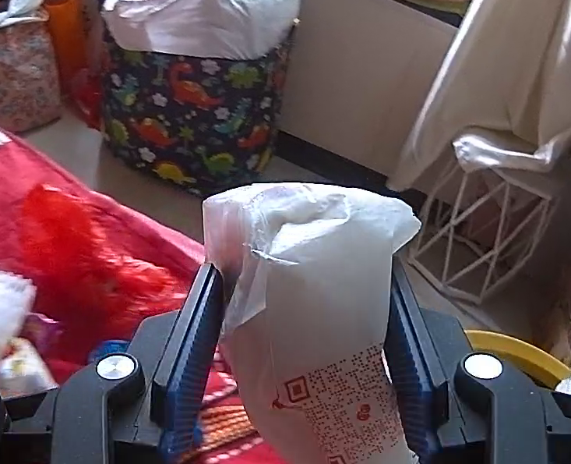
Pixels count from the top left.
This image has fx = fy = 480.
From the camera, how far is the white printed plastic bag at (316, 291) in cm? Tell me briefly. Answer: 10.0 cm.
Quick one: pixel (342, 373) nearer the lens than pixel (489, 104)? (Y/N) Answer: Y
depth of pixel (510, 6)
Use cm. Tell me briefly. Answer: Its depth is about 102.8 cm.
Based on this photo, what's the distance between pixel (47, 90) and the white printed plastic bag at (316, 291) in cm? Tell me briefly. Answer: Estimated: 148.5 cm.
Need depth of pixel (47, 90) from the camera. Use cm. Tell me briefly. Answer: Depth: 130.9 cm.
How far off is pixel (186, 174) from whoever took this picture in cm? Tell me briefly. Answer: Looks like 125.8 cm.
